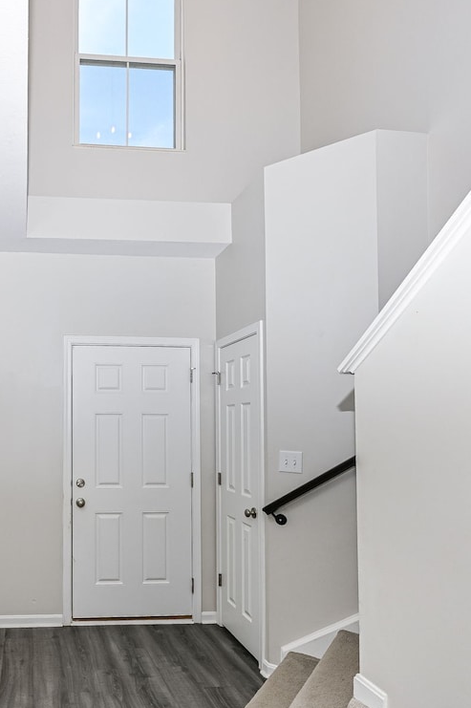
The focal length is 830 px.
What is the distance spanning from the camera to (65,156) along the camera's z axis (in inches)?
222

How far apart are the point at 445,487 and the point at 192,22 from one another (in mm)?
4642

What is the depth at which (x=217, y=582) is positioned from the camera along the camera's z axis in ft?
18.9

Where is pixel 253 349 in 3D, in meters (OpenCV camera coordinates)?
(0.10, -0.03, 4.74)

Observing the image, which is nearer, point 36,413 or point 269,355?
point 269,355

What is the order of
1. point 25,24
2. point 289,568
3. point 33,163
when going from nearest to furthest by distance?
point 25,24
point 289,568
point 33,163

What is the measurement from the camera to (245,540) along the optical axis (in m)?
5.01

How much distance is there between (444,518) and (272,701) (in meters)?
1.73

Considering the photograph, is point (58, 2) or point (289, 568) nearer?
point (289, 568)

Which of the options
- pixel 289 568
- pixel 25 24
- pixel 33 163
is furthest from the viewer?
pixel 33 163

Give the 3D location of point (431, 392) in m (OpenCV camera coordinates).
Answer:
(0.52, 0.10, 2.22)

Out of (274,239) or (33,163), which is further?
(33,163)

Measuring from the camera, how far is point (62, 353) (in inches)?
227

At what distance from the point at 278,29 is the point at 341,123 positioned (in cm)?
133

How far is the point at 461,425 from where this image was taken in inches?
81.0

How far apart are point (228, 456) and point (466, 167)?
8.55ft

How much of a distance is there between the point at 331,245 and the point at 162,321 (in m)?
1.95

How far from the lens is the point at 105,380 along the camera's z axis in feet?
19.1

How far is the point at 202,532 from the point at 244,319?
5.60 feet

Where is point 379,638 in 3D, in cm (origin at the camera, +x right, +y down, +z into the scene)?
(45, 89, 263)

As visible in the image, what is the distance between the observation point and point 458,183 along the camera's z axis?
3719 millimetres

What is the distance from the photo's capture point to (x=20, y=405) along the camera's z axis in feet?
18.7

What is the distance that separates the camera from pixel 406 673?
7.93 ft
